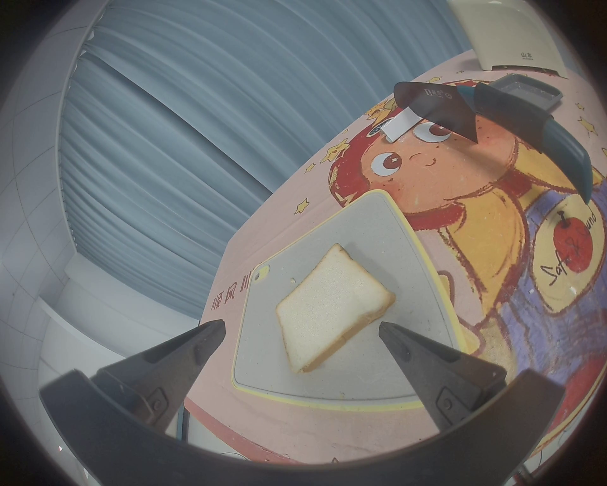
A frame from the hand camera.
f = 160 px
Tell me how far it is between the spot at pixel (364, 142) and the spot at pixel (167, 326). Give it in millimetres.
Around 3663 mm.
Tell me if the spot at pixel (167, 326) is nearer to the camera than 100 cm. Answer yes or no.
No.
